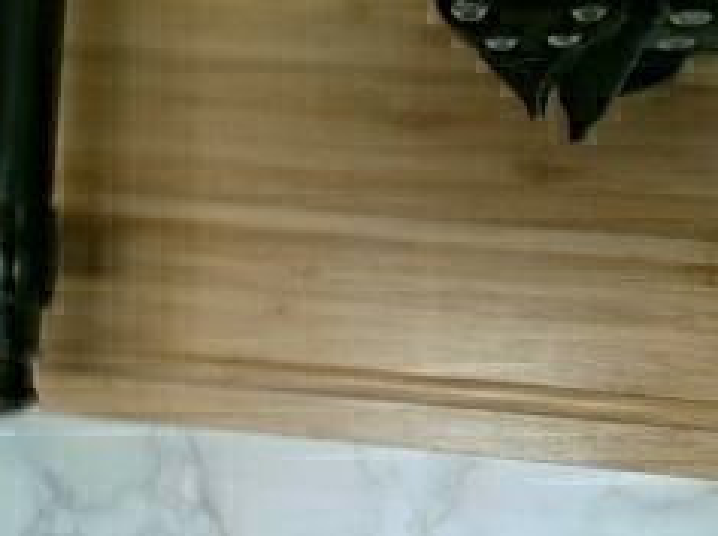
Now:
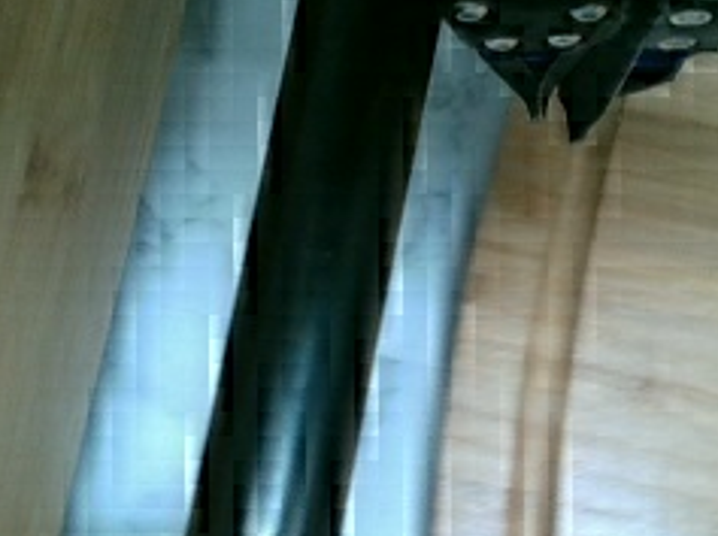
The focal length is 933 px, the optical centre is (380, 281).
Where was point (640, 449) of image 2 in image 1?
hidden
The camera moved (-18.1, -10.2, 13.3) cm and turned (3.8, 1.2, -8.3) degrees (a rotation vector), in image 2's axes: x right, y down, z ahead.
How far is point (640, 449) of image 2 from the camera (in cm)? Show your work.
Match in image 1: hidden, so can't triangulate
Depth by eye ≈ 20.1 cm
